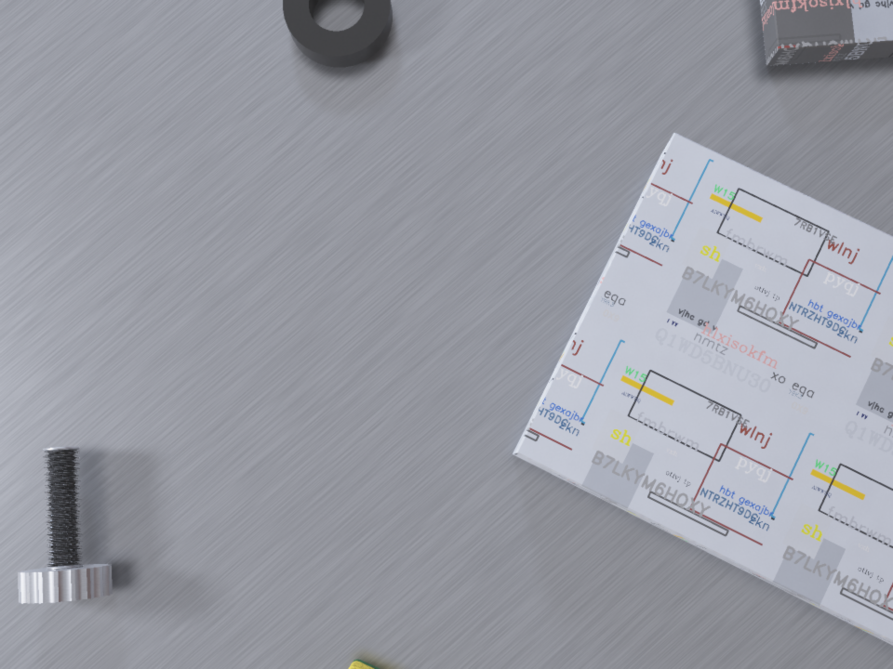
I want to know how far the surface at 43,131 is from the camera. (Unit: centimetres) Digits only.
70.2
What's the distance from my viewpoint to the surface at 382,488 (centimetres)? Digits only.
67.4
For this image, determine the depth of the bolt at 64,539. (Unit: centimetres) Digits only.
64.5
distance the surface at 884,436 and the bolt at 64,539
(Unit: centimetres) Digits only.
43.5
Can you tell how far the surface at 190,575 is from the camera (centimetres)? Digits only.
67.1
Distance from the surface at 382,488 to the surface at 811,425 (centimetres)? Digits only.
23.4
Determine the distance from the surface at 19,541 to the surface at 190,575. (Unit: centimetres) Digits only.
9.8
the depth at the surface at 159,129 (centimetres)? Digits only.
70.1
